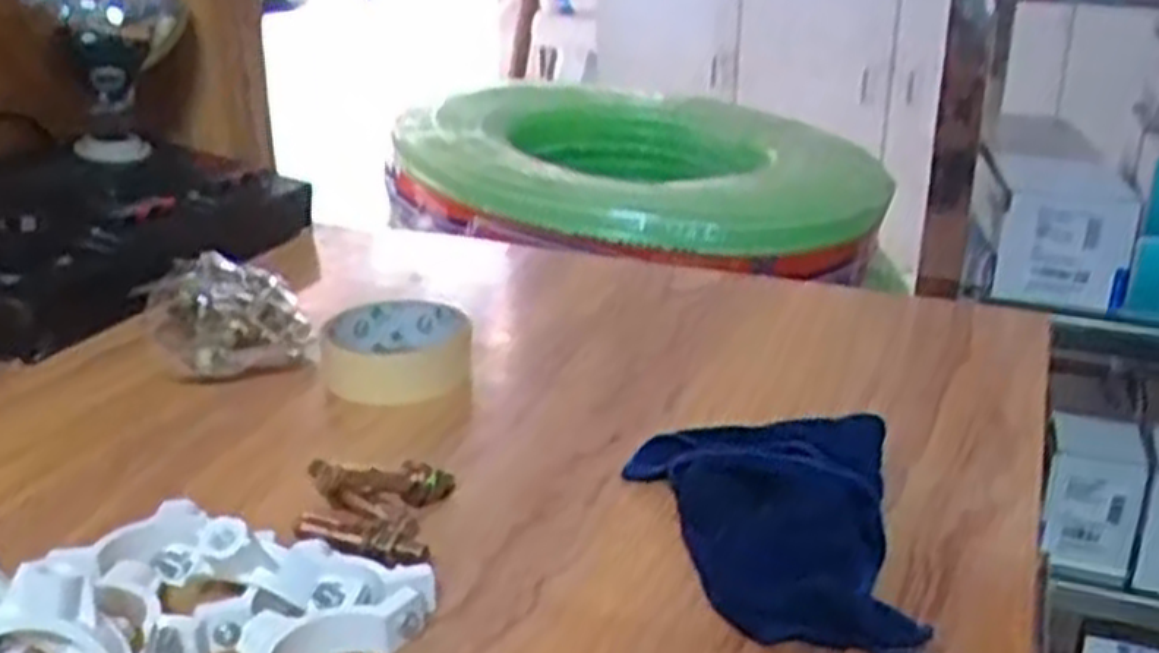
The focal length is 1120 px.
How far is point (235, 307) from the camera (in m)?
0.686
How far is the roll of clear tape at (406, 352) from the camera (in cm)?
65.9
